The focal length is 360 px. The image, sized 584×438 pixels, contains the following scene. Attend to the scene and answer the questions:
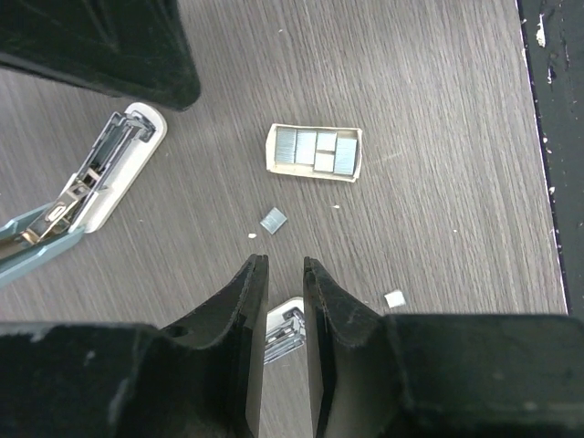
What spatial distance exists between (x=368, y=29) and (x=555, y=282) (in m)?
0.20

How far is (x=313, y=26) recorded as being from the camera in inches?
8.63

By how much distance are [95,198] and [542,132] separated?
28.4 cm

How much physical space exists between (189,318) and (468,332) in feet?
0.21

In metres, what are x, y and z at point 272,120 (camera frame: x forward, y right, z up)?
(0.234, -0.013, 0.065)

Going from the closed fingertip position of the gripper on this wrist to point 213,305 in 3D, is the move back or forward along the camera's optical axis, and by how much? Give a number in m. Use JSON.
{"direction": "back", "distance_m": 0.057}

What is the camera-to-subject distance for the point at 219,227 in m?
0.25

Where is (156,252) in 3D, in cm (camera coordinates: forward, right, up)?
(26.6, -10.1, -2.3)

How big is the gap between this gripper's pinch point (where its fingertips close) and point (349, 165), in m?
0.10

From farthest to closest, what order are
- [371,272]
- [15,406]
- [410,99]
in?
[371,272], [410,99], [15,406]

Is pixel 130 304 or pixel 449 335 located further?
pixel 130 304

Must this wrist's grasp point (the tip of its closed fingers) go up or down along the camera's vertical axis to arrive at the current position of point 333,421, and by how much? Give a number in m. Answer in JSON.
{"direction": "down", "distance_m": 0.021}

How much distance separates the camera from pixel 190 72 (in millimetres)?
118

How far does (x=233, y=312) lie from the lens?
0.09 m

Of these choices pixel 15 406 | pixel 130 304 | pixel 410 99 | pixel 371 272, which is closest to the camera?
pixel 15 406

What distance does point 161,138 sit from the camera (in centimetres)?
24.3

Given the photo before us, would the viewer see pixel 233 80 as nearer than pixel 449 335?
No

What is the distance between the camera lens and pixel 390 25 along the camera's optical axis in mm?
213

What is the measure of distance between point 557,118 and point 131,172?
0.27 metres

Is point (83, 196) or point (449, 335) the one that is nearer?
point (449, 335)

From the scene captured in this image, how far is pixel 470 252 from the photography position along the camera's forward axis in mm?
232

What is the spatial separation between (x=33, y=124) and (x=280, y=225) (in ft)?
0.65

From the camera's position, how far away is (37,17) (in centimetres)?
7.6

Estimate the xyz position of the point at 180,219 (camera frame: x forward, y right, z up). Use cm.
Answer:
(25.8, -8.1, 0.1)

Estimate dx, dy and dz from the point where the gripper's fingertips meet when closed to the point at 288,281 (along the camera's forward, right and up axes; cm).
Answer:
(10.5, 0.0, -2.5)

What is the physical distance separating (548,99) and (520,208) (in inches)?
2.58

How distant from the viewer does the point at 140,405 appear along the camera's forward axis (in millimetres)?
31
